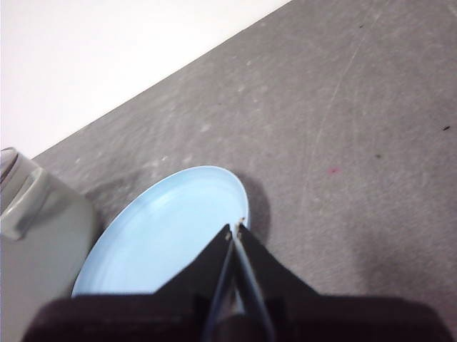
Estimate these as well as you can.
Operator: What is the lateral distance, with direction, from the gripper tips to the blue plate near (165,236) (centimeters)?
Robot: 7.2 centimeters to the left
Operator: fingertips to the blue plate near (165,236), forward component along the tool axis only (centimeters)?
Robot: 17.7 centimeters
